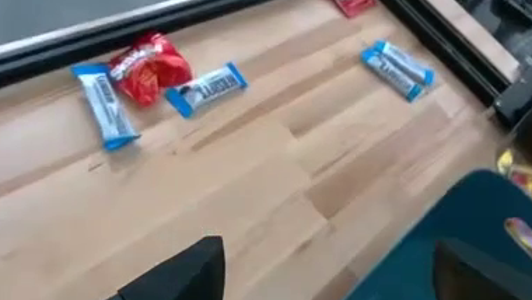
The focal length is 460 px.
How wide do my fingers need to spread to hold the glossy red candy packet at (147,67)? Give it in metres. 0.07 metres.
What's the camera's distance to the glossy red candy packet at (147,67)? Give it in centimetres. 45 centimetres.
